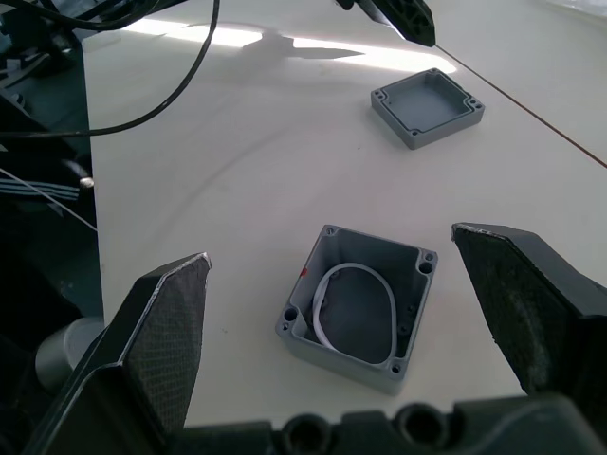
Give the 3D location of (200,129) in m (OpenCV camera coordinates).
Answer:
(-0.104, -0.098, 0.378)

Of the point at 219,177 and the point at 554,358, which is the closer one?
the point at 554,358

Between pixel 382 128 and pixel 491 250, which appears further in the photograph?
pixel 382 128

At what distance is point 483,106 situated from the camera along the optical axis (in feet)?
1.05

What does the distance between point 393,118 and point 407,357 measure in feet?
0.76

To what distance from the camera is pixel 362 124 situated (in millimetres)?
354

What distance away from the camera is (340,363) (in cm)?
19.1

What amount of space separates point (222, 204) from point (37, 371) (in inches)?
9.89

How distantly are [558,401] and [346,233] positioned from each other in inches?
7.02

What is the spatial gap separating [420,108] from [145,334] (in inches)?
13.64

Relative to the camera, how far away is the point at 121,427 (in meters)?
0.06

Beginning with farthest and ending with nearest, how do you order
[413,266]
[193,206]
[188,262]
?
1. [193,206]
2. [413,266]
3. [188,262]

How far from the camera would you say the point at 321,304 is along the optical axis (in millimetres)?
237

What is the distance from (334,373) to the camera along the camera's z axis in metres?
0.22

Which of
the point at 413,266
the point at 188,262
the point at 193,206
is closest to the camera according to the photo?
the point at 188,262

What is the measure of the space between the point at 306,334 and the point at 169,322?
146 millimetres

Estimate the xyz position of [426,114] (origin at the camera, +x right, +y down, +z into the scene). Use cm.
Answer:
(11.8, -10.5, 34.8)

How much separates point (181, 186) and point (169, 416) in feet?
0.94

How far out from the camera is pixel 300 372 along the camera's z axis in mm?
219

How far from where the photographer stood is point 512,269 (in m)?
0.07

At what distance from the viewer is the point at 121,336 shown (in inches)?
2.50

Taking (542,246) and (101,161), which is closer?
(542,246)

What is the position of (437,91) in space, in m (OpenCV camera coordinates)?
(0.134, -0.133, 0.362)
